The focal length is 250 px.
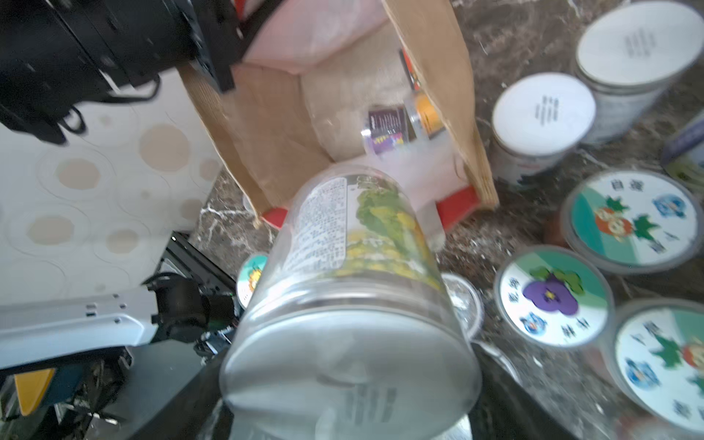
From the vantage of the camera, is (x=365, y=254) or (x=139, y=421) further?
(x=139, y=421)

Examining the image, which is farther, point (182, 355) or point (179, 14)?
point (182, 355)

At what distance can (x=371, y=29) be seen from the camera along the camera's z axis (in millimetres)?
266

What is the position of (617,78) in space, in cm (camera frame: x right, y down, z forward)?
(24.4, -11.9, 22.4)

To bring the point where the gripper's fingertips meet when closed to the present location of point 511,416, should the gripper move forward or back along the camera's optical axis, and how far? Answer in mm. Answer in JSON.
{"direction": "back", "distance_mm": 29}

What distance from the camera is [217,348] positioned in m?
0.48

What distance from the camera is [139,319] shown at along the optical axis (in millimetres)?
332

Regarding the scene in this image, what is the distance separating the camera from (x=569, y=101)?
9.29 inches

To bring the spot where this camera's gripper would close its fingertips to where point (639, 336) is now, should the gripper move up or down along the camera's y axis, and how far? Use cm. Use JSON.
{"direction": "down", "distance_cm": 3.4}

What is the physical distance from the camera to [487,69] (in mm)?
384

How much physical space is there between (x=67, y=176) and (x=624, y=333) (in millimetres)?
823

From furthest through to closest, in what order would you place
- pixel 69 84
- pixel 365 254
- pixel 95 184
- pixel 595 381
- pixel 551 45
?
pixel 95 184
pixel 551 45
pixel 595 381
pixel 69 84
pixel 365 254

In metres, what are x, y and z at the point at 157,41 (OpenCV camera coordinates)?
(-0.124, -0.106, 0.158)

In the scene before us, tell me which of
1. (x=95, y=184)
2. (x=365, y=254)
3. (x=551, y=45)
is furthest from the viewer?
(x=95, y=184)

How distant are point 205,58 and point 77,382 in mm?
855

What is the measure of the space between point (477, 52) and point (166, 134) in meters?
0.66

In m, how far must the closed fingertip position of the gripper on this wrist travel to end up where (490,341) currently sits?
0.28

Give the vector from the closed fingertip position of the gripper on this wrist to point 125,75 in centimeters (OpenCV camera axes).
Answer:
(-14.4, -13.6, 6.1)

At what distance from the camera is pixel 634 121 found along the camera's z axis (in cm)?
26.8

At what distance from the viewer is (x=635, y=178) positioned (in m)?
0.21

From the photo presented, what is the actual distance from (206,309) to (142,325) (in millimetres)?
100

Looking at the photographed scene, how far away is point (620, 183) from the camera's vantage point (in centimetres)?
21.4

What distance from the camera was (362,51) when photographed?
278 millimetres

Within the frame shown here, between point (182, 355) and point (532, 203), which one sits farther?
point (182, 355)

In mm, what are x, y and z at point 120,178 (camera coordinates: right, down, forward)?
(-500, -82, 532)

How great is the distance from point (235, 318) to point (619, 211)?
0.56 meters

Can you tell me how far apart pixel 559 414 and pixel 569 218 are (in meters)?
0.20
